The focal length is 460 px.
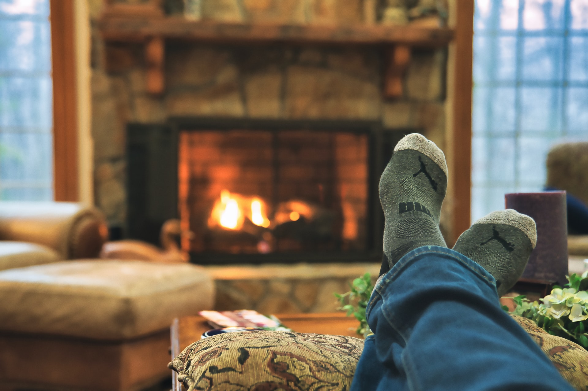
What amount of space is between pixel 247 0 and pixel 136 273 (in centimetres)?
150

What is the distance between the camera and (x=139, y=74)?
6.97 feet

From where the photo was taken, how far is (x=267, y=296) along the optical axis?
2057 millimetres

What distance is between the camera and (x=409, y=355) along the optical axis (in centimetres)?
37

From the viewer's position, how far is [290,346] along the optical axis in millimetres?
457

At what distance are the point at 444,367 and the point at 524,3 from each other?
2651mm

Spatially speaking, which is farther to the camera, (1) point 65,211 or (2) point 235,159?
(2) point 235,159

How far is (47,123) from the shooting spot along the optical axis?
230 cm

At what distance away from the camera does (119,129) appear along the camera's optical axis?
2115mm

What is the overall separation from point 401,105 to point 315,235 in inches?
30.3

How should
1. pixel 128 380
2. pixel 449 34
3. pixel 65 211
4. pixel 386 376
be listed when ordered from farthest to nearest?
pixel 449 34 > pixel 65 211 > pixel 128 380 > pixel 386 376

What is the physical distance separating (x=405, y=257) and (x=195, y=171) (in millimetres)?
1834

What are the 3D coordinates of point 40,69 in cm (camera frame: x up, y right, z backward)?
(63, -127, -229)

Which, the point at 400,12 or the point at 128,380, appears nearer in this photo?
the point at 128,380

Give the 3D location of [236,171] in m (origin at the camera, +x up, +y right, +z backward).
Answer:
(0.12, -0.28, -2.22)

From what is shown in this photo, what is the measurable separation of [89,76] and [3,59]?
1.87 ft

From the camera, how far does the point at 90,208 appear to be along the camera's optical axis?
1520mm

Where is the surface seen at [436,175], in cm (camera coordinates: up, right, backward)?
(3, 24, -77)

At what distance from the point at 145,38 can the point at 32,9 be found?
761 mm

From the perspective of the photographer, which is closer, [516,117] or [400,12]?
[400,12]

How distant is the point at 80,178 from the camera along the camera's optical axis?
7.38ft

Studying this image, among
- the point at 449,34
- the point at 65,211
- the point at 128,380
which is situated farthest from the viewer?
the point at 449,34

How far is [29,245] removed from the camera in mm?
1372
